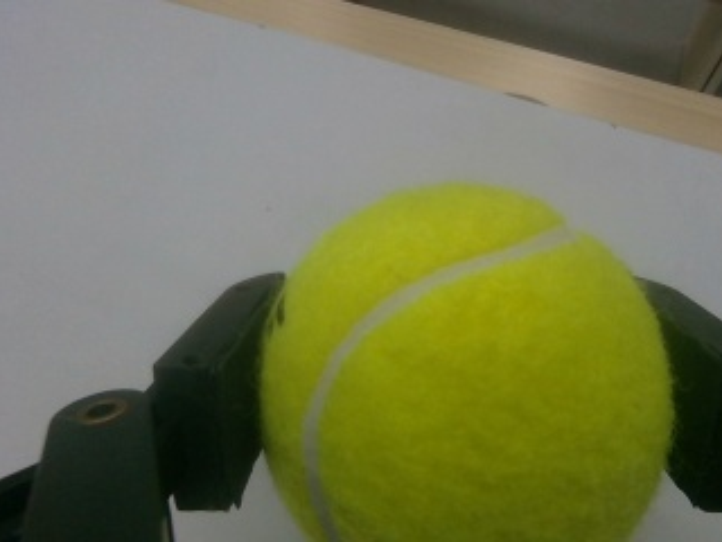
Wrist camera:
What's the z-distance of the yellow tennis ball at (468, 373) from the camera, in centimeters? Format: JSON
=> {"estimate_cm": 5.8}
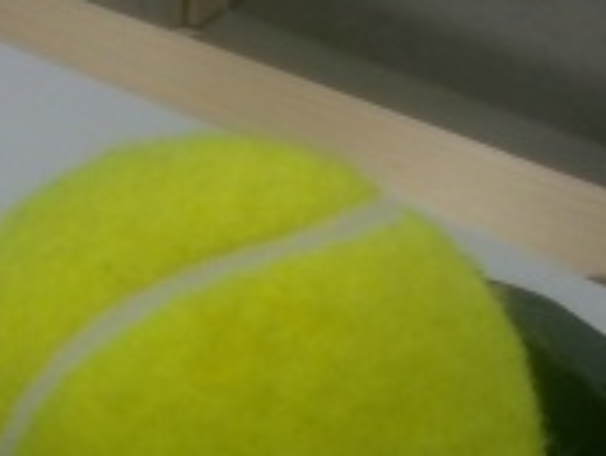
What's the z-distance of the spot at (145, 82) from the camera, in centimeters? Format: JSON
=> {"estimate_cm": 38.7}
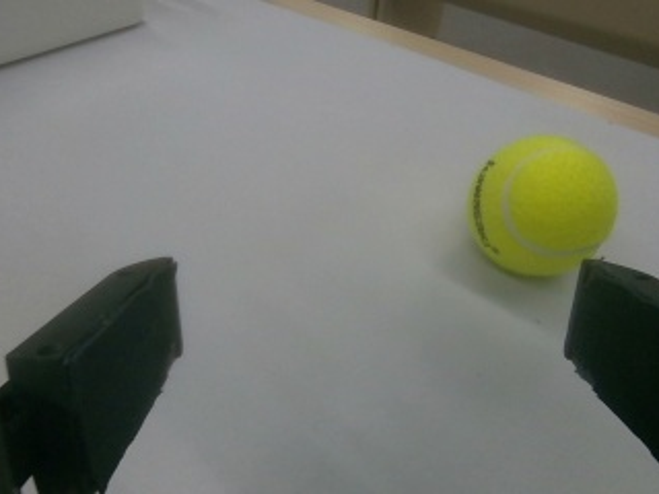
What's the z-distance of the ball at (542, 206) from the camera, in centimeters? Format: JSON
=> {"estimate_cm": 19.1}
